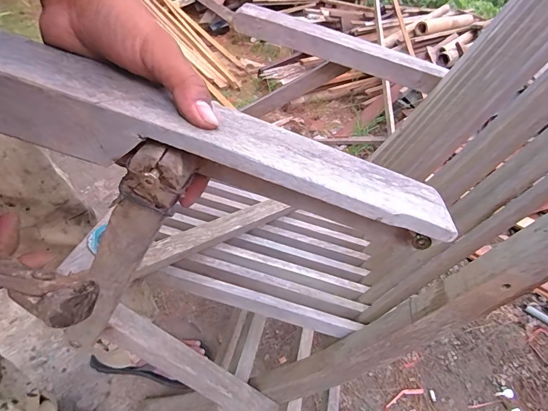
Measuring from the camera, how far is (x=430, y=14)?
2.341 metres

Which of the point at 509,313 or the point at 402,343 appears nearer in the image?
the point at 402,343

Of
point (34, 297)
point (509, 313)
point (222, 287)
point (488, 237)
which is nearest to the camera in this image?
point (34, 297)

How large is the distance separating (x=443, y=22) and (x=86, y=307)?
2749mm

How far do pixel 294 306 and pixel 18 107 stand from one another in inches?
13.62

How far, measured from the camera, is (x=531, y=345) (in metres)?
0.894

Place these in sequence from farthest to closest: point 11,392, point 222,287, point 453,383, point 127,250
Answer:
point 453,383 > point 11,392 > point 222,287 > point 127,250

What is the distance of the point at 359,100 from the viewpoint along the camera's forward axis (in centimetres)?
182.6

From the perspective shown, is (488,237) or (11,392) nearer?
(488,237)

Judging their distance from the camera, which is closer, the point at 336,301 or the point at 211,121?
the point at 211,121

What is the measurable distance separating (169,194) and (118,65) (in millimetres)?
93

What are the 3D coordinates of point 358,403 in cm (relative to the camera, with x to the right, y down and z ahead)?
(18.9, 44.0, 77.2)

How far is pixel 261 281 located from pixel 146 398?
1.593 feet

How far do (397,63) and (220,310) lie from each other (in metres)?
0.700

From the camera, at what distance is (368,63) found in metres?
0.621

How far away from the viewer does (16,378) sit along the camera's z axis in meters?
0.631

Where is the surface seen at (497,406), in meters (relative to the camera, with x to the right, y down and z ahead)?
(0.518, 0.465, 0.777)

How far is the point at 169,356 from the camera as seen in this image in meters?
0.466

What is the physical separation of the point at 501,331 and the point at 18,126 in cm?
110.8

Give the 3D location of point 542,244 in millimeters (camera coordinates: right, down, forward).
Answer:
(207, 30, 256)

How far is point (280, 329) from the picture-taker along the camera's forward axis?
0.892 m

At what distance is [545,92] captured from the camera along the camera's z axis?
35.2cm

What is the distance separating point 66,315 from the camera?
18.0cm
